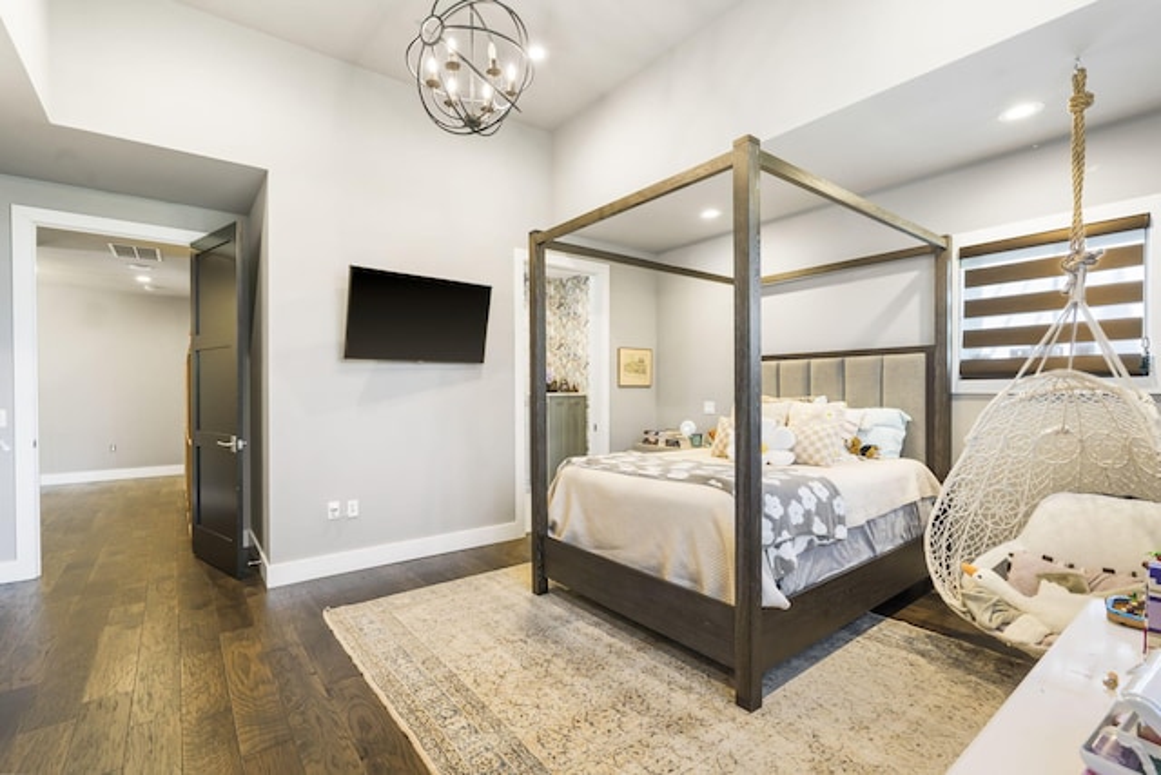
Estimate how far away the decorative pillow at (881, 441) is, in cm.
341.8
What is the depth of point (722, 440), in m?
3.493
